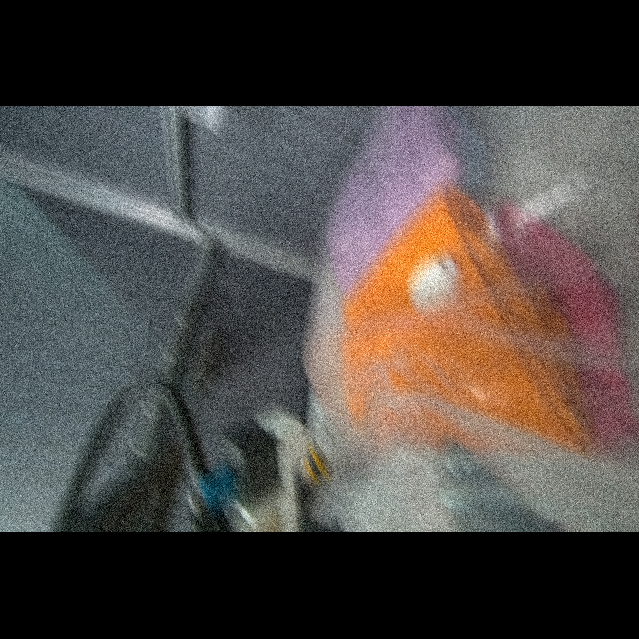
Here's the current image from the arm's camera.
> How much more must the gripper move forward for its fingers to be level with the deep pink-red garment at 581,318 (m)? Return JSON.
{"result_m": 0.105}
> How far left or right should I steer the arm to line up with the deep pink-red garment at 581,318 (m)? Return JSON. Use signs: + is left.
{"left_m": -0.193}
